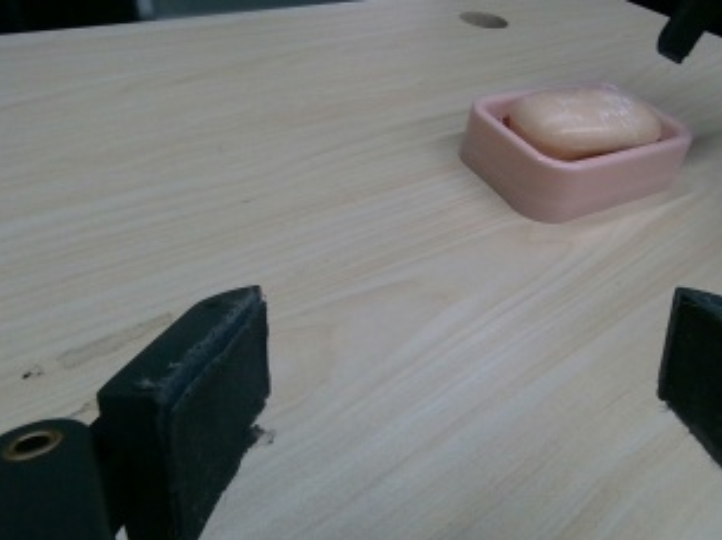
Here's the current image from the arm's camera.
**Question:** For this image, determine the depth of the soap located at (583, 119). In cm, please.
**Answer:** 27.5 centimetres

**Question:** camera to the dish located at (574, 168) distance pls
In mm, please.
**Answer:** 256 millimetres

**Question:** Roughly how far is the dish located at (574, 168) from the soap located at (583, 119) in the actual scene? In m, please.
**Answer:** 0.038 metres

